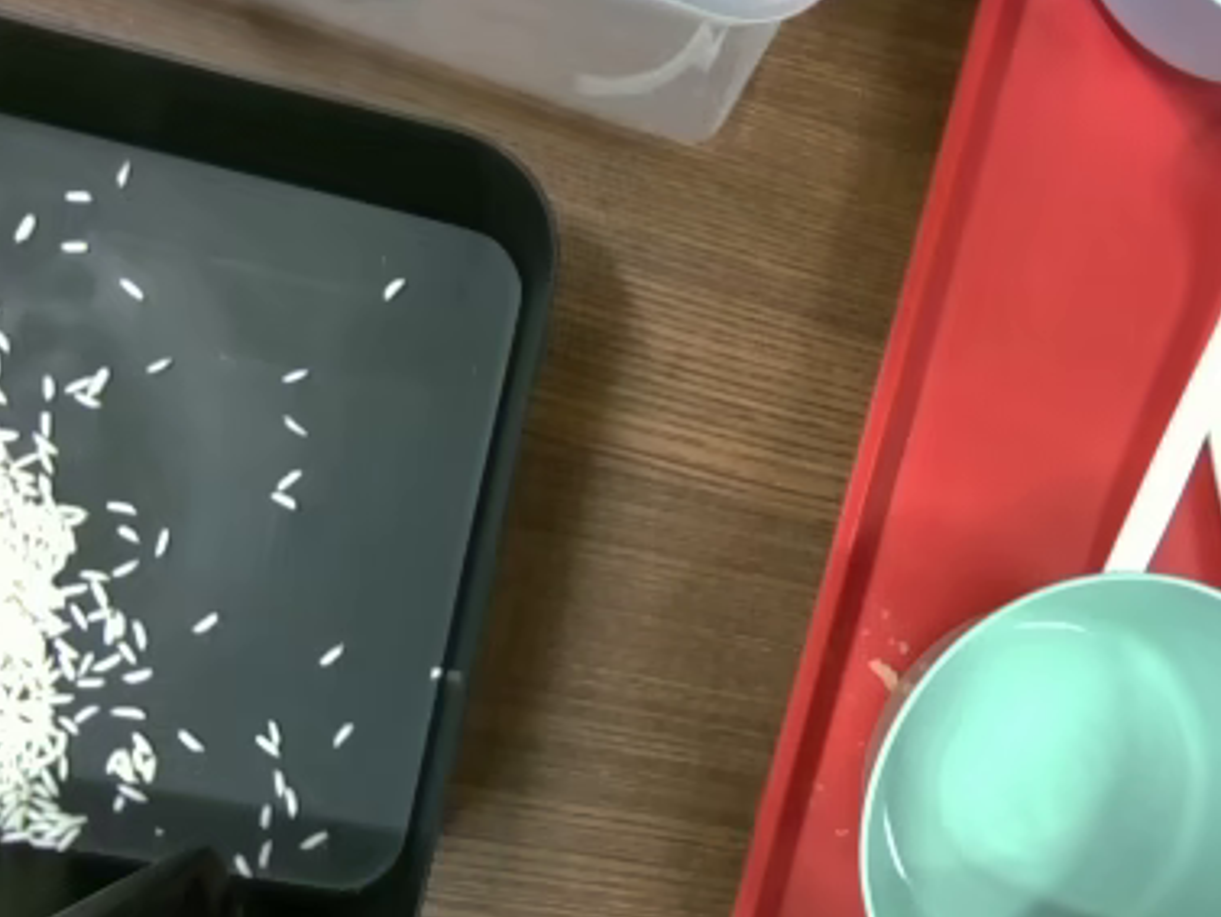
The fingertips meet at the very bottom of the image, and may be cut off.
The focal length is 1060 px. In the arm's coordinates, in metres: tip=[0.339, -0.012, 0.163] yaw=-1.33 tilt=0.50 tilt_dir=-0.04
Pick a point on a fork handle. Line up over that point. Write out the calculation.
Fork handle: pixel (1190, 426)
Spot straight below the gripper: (648, 676)
Gap right in the picture ≈ 0.143 m
Gap up in the picture ≈ 0.067 m
Picture right, in the arm's axes = (cos(yaw), sin(yaw)) = (cos(-1.33), sin(-1.33)) = (0.238, -0.971)
Picture up, in the arm's axes = (-sin(yaw), cos(yaw)) = (0.971, 0.238)
Move = gap right × picture right + gap up × picture up = 0.143 × (0.238, -0.971) + 0.067 × (0.971, 0.238) = (0.099, -0.123) m
New position = tip + move = (0.339, -0.012) + (0.099, -0.123) = (0.438, -0.135) m
Length of the move = √(0.099² + (-0.123)²) = 0.158 m
Already lined up (within 0.02 m)? 0.158 ≥ 0.02, so no
